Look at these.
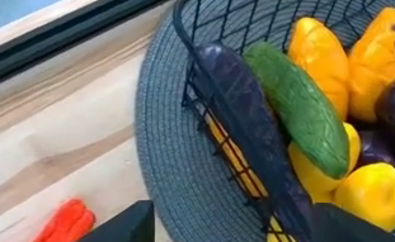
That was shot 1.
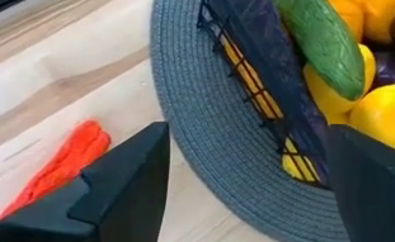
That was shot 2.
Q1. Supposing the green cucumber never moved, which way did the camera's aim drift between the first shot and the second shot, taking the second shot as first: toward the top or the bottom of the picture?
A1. The top

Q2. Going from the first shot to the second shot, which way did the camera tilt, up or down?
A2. Down

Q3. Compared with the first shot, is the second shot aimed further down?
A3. Yes

